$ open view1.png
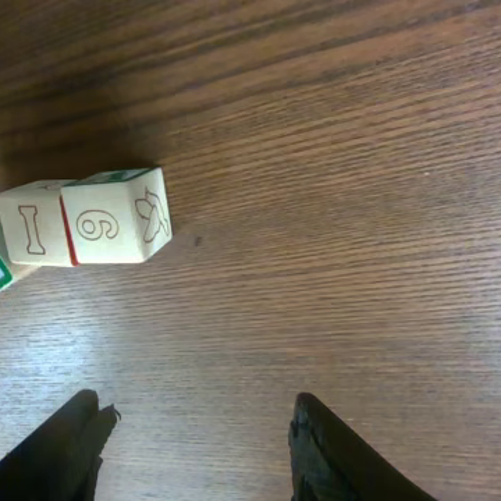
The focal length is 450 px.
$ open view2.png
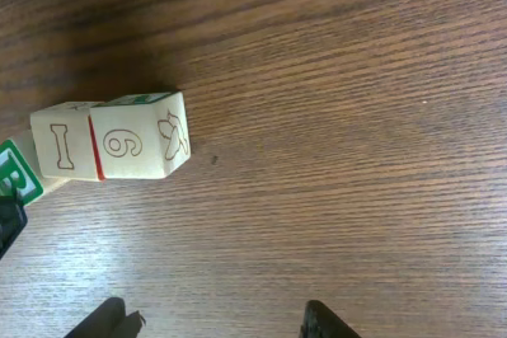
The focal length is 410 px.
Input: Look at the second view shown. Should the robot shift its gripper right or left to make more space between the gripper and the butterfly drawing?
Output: Right.
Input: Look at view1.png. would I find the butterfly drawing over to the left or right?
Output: Left.
